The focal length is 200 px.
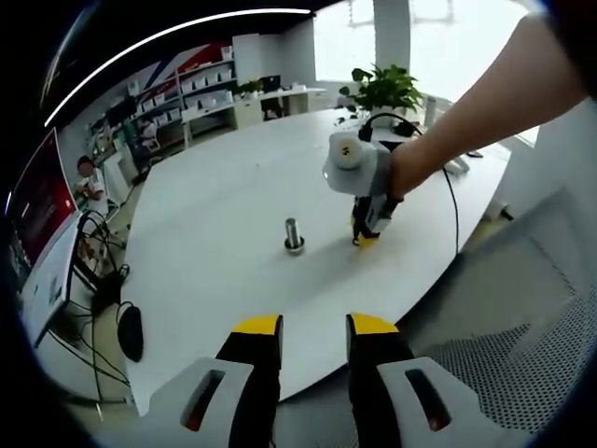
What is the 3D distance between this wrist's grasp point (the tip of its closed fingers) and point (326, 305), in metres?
0.169

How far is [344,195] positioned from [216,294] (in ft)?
1.155

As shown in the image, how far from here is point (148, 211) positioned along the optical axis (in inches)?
19.46

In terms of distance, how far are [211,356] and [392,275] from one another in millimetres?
314

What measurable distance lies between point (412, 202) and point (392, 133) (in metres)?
0.577

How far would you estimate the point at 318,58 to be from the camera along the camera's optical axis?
3.048m

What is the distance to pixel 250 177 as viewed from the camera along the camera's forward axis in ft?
1.848

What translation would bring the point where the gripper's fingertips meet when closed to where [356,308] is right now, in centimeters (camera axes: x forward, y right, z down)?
(14.6, 7.1, 6.9)

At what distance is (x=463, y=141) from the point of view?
16.6cm

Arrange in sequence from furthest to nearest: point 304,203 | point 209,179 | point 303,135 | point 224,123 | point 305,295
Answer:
point 224,123 > point 303,135 > point 209,179 > point 304,203 > point 305,295

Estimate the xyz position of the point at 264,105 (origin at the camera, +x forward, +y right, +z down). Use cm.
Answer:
(311.6, -86.1, -229.2)

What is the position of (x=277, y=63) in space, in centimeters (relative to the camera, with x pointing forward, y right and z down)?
(385.3, -87.5, -433.5)

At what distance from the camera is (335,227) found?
393 mm

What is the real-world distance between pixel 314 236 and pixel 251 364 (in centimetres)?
31.9

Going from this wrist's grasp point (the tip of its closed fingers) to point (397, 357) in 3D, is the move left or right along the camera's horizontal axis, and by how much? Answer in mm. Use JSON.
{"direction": "right", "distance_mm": 39}

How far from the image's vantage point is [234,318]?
265mm

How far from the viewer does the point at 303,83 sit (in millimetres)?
3713

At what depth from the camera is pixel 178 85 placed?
9.832 feet

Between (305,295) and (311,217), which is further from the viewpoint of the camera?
(311,217)

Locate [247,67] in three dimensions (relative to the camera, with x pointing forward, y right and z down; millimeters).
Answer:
(3597, -1593, -4050)

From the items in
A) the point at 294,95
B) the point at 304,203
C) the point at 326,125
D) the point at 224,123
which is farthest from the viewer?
the point at 224,123

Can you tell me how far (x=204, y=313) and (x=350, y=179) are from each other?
0.298 meters

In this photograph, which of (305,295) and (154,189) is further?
(154,189)

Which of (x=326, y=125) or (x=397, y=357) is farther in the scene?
(x=326, y=125)

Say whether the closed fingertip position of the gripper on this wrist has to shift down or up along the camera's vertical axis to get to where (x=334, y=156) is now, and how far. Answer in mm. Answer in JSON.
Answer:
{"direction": "up", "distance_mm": 130}

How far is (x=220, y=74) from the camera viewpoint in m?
3.410

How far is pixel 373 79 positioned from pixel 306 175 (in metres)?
0.669
